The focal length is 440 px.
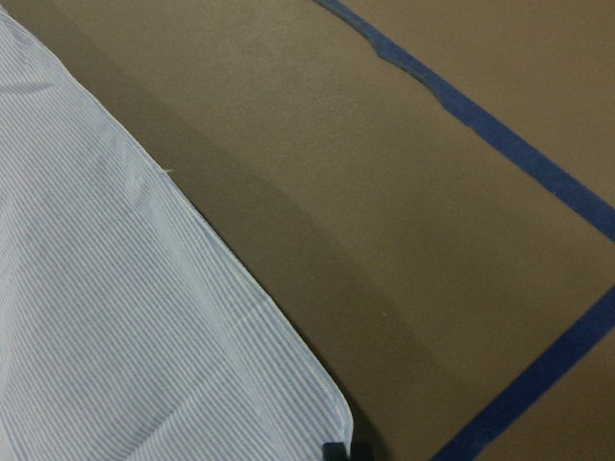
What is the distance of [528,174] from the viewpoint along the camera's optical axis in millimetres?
181

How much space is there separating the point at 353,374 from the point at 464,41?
15.4cm

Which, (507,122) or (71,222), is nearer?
(507,122)

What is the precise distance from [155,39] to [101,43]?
3.8 centimetres

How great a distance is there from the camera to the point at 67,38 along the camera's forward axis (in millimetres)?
271

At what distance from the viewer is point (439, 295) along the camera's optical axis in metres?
0.18

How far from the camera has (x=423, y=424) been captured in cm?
17.4

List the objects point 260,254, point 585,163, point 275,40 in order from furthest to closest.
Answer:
point 275,40
point 260,254
point 585,163

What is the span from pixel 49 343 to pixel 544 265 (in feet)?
0.76

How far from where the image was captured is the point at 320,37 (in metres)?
0.22

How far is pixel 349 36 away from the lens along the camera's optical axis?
0.709ft

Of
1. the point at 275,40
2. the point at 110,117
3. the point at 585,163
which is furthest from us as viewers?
the point at 110,117

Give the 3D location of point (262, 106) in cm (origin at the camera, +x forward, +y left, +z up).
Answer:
(22.3, 2.3, 6.2)

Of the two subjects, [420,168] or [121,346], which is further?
[121,346]

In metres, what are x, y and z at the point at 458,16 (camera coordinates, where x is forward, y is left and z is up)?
(0.202, -0.068, 0.097)

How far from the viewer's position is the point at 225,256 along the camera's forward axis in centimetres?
20.9

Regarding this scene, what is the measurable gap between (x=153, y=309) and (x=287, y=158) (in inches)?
3.84

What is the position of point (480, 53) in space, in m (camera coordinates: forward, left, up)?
(0.196, -0.076, 0.078)

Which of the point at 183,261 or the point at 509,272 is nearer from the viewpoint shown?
the point at 509,272

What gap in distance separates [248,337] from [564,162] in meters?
0.15

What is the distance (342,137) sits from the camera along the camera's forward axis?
0.21 metres

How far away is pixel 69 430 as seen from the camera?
0.676 ft

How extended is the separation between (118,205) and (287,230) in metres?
0.09
